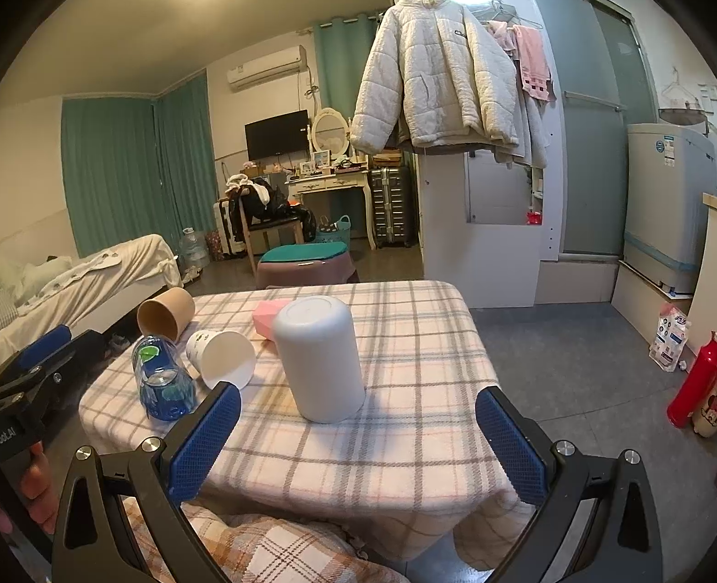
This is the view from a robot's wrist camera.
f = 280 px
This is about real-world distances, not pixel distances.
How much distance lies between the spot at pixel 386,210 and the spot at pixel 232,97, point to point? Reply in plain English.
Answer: ~2.3 meters
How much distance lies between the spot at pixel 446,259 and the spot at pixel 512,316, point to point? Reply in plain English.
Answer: ~0.5 meters
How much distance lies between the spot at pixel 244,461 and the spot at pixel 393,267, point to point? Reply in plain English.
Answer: ~1.9 meters
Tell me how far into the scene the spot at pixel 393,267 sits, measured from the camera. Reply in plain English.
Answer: It's about 2.1 meters away.
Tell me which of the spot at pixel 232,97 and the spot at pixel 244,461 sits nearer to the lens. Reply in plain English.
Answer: The spot at pixel 244,461 is closest.
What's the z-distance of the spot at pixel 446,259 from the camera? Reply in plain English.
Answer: Its depth is about 1.3 meters.
